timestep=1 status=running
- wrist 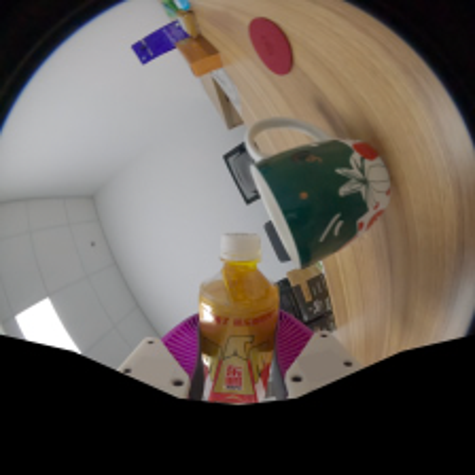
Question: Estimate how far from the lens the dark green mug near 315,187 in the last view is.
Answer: Somewhere near 8.3 centimeters.

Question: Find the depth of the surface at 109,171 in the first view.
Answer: About 152.5 centimeters.

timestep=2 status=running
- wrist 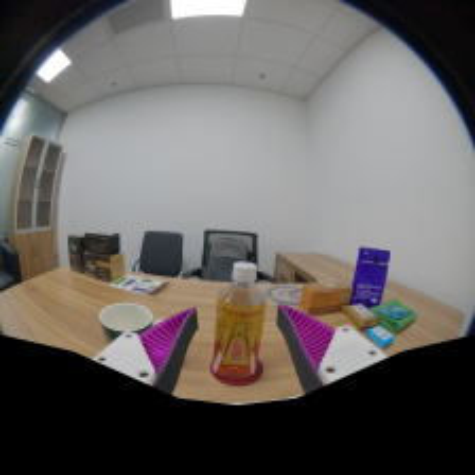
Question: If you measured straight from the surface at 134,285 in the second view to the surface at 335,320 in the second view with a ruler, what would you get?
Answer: Around 63.1 centimeters.

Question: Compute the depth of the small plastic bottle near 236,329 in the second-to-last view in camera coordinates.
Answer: Around 9.6 centimeters.

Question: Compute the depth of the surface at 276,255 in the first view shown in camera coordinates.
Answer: Its depth is about 151.6 centimeters.

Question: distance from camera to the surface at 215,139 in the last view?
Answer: Maybe 165.1 centimeters.

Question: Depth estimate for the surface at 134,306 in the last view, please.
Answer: Looks like 25.1 centimeters.

